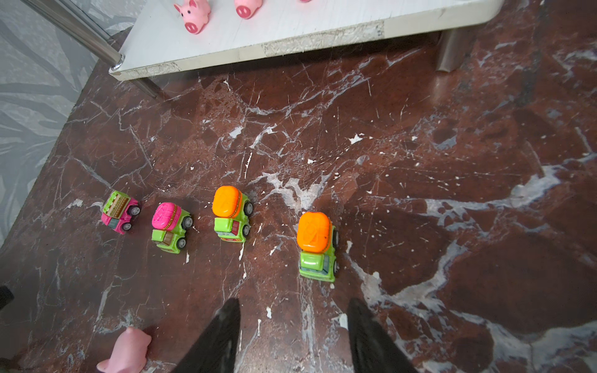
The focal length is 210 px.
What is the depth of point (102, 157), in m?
0.398
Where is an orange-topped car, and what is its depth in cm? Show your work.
Pixel: (318, 238)
Endpoints: (317, 212), (317, 279)
Span in the image = 279 - 212 = 67 px
Physical span ≈ 5.1 cm
Distance = focal length · physical span / span in the image = 210 · 5.1 / 67 = 16.0 cm
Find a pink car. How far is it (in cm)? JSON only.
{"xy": [121, 207], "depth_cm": 28.6}
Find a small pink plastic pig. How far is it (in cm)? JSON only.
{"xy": [127, 360], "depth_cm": 20.5}
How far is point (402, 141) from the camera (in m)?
0.196
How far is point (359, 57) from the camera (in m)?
0.246
